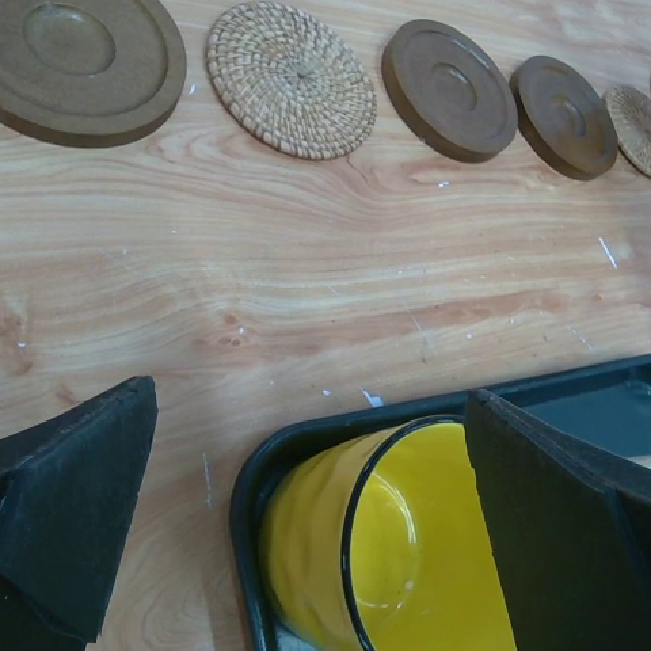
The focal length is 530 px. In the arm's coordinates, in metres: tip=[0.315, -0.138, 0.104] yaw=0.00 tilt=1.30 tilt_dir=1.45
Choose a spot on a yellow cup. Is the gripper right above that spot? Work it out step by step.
Yellow cup: pixel (379, 562)
Going straight down, the gripper lands at: (219, 448)
Gap right in the picture: about 0.076 m
Gap up in the picture: about -0.044 m
Picture right, in the arm's axes = (cos(yaw), sin(yaw)) = (cos(0.00), sin(0.00)) = (1.000, 0.000)
Picture up, in the arm's axes = (-sin(yaw), cos(yaw)) = (0.000, 1.000)
Move = gap right * picture right + gap up * picture up = 0.076 * (1.000, 0.000) + (-0.044) * (0.000, 1.000) = (0.076, -0.044) m
New position = tip + move = (0.315, -0.138) + (0.076, -0.044) = (0.391, -0.182) m
Distance to move = sqrt(0.076^2 + (-0.044)^2) = 0.088 m
Lined up (within 0.02 m)? 0.088 >= 0.02, so no
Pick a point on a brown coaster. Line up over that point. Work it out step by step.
Brown coaster: pixel (77, 73)
Going straight down, the gripper lands at: (219, 448)
Gap right in the picture: about -0.089 m
Gap up in the picture: about 0.162 m
Picture right, in the arm's axes = (cos(yaw), sin(yaw)) = (cos(0.00), sin(0.00)) = (1.000, 0.000)
Picture up, in the arm's axes = (-sin(yaw), cos(yaw)) = (0.000, 1.000)
Move = gap right * picture right + gap up * picture up = -0.089 * (1.000, 0.000) + 0.162 * (0.000, 1.000) = (-0.089, 0.162) m
New position = tip + move = (0.315, -0.138) + (-0.089, 0.162) = (0.226, 0.024) m
Distance to move = sqrt((-0.089)^2 + 0.162^2) = 0.185 m
Already lined up (within 0.02 m)? 0.185 >= 0.02, so no
